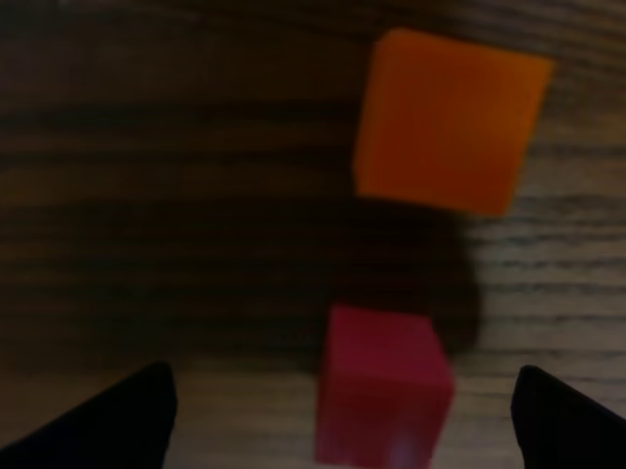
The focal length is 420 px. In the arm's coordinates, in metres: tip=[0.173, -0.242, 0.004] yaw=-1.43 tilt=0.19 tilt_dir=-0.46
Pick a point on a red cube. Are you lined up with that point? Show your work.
Red cube: at (381, 386)
Going straight down, the gripper lands at: (339, 391)
Gap right in the picture ≈ 0.007 m
Gap up in the picture ≈ 0.010 m
Picture right, in the arm's axes = (cos(yaw), sin(yaw)) = (cos(-1.43), sin(-1.43)) = (0.140, -0.990)
Picture up, in the arm's axes = (-sin(yaw), cos(yaw)) = (0.990, 0.140)
Move = gap right × picture right + gap up × picture up = 0.007 × (0.140, -0.990) + 0.010 × (0.990, 0.140) = (0.011, -0.006) m
New position = tip + move = (0.173, -0.242) + (0.011, -0.006) = (0.184, -0.248) m
Length of the move = √(0.011² + (-0.006)²) = 0.013 m
Lined up (within 0.02 m)? 0.013 < 0.02, so yes
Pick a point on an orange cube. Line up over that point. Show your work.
Orange cube: at (453, 120)
Going straight down, the gripper lands at: (339, 391)
Gap right in the picture ≈ 0.017 m
Gap up in the picture ≈ 0.060 m
Picture right, in the arm's axes = (cos(yaw), sin(yaw)) = (cos(-1.43), sin(-1.43)) = (0.140, -0.990)
Picture up, in the arm's axes = (-sin(yaw), cos(yaw)) = (0.990, 0.140)
Move = gap right × picture right + gap up × picture up = 0.017 × (0.140, -0.990) + 0.060 × (0.990, 0.140) = (0.062, -0.008) m
New position = tip + move = (0.173, -0.242) + (0.062, -0.008) = (0.235, -0.250) m
Length of the move = √(0.062² + (-0.008)²) = 0.063 m
Lined up before moving (within 0.02 m)? 0.063 ≥ 0.02, so no
